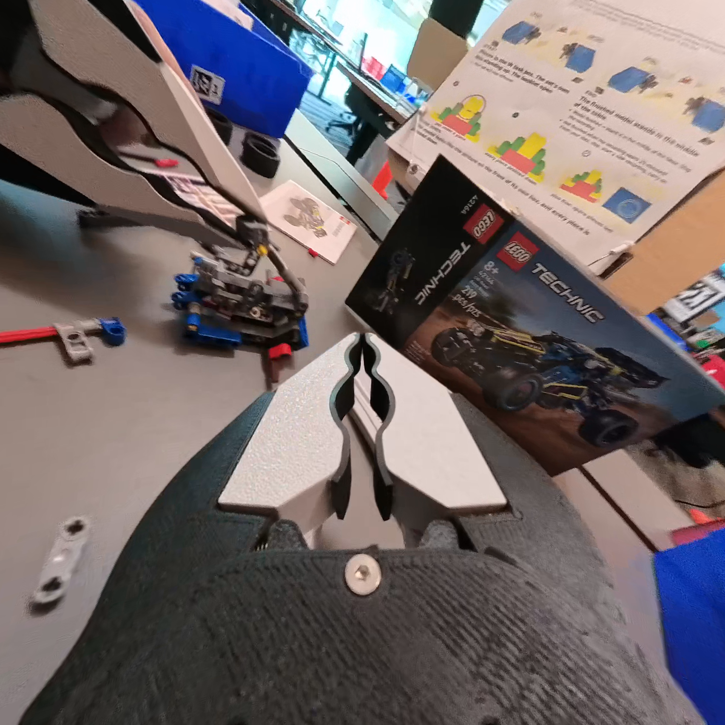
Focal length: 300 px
Q: Pixel (324, 96) is how far from the camera, in mm? Tell me briefly.
A: Roughly 4605 millimetres.
Q: How much farther off is the booklet at (310, 223) than the grey table at (98, 412), in mm? Tell me briefly.
A: My estimate is 226 millimetres.
Q: camera to the toy box at (510, 313) distance pls
Measure in mm. Tell me briefly.
A: Looks like 230 millimetres.
Q: Estimate depth: pixel (287, 7). Measure in mm. Tell me briefly.
A: Somewhere near 2215 millimetres.
